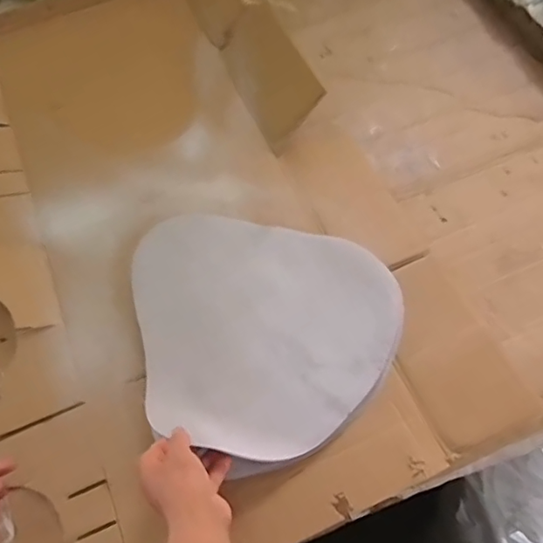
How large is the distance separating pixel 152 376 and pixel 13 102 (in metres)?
0.54

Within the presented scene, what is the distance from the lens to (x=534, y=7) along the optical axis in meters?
0.83

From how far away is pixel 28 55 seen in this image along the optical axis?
89.3cm

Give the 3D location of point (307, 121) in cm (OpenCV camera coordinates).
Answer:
(5.5, -22.9, 81.2)

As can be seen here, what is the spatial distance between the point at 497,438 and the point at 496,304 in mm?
165

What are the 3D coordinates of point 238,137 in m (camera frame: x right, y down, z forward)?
(-0.051, -0.207, 0.820)

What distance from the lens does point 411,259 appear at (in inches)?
27.42

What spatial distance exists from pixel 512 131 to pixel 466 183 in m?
0.13

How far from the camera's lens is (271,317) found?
63.4 cm

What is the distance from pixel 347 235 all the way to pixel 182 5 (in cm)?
52.5

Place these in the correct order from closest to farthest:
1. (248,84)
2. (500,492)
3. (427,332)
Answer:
(427,332) → (500,492) → (248,84)

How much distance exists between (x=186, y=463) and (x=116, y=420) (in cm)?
17.7

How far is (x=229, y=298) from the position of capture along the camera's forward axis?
2.084 ft

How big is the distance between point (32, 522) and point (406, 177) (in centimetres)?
64.5

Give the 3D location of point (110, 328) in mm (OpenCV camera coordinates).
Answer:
(-209, 74, 689)

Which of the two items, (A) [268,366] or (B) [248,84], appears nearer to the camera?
(A) [268,366]

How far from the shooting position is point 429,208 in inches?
29.12

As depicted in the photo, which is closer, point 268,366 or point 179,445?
point 179,445

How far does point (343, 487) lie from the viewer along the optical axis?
0.57 metres

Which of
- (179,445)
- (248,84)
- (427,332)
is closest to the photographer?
(179,445)

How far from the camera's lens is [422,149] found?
2.594ft

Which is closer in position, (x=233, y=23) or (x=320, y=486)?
(x=320, y=486)

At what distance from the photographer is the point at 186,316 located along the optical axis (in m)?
0.62
